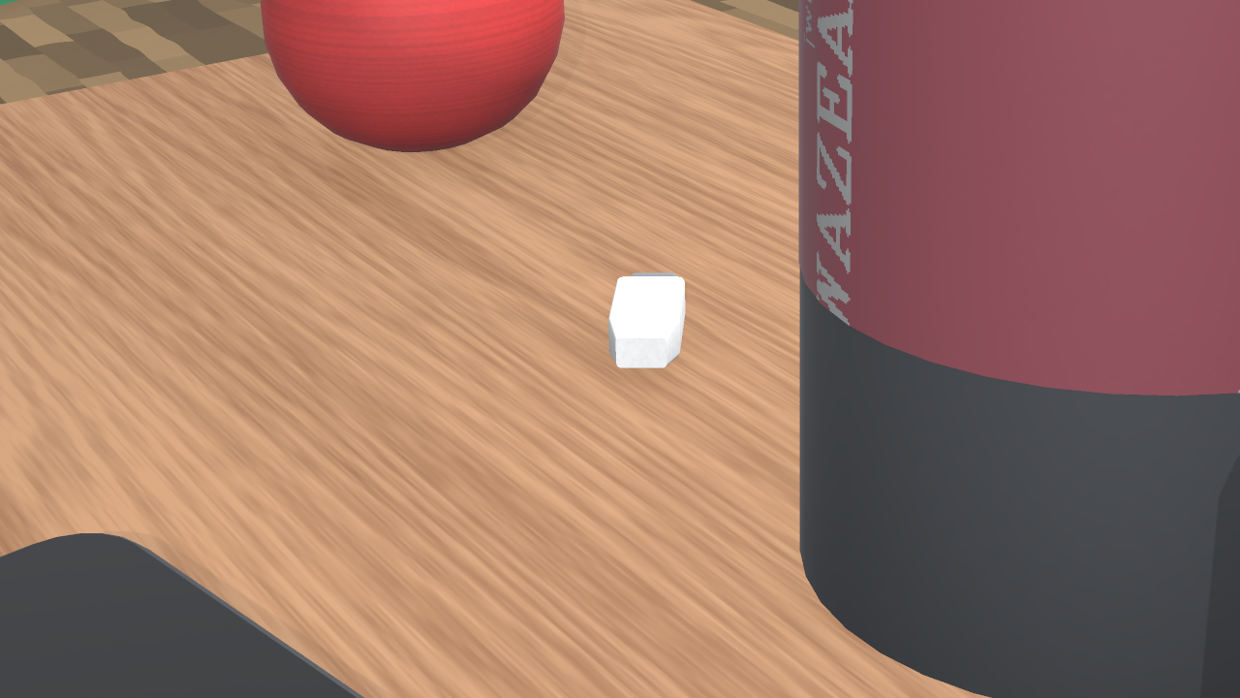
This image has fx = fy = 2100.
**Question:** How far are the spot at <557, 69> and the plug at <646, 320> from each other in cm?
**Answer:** 15.9 centimetres

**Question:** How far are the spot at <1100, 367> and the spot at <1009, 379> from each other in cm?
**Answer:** 1.0 centimetres

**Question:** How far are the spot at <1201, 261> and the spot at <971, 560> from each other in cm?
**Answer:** 4.4 centimetres

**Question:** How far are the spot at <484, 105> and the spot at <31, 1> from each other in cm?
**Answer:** 298.3 centimetres

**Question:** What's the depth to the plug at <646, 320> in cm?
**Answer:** 32.3 centimetres

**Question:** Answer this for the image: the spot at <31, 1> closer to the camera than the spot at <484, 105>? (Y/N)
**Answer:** N

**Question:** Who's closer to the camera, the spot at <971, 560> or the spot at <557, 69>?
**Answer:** the spot at <971, 560>

